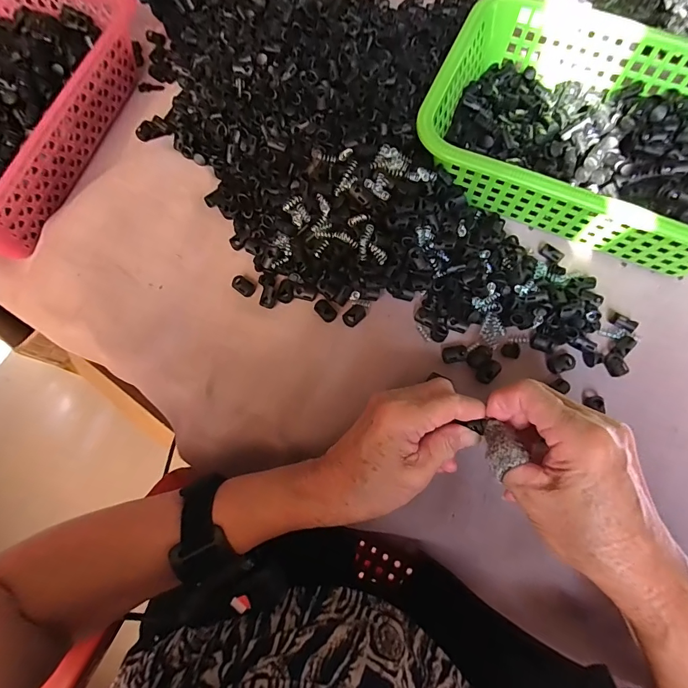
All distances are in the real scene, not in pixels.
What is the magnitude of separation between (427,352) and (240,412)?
6.47 inches

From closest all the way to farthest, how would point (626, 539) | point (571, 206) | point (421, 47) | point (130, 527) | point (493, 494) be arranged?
1. point (626, 539)
2. point (130, 527)
3. point (493, 494)
4. point (571, 206)
5. point (421, 47)

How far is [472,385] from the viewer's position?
0.324 meters

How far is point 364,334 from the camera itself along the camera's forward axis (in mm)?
341

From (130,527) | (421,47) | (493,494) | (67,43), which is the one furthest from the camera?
(421,47)

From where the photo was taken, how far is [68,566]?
0.242 meters

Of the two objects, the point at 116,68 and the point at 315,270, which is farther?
the point at 116,68

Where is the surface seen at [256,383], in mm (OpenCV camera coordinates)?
(-73, 33, 327)

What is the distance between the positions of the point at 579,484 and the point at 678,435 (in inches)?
7.34

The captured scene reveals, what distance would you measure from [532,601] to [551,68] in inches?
19.50

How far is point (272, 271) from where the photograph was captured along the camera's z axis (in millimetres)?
353

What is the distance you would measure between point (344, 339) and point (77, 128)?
0.325 metres

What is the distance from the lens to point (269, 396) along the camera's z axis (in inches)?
12.73

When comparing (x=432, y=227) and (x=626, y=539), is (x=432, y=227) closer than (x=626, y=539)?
No

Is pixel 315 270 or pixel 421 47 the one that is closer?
pixel 315 270

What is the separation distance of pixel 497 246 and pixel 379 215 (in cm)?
10.8

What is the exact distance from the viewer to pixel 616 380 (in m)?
0.330

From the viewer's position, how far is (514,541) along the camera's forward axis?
0.282 metres

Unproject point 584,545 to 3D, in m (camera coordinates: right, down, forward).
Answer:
(0.126, 0.105, 0.205)

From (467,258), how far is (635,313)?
6.46 inches

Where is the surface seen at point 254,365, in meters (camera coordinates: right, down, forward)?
(-0.076, 0.018, 0.333)

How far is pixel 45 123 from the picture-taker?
32.8cm

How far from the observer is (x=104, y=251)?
0.353 m
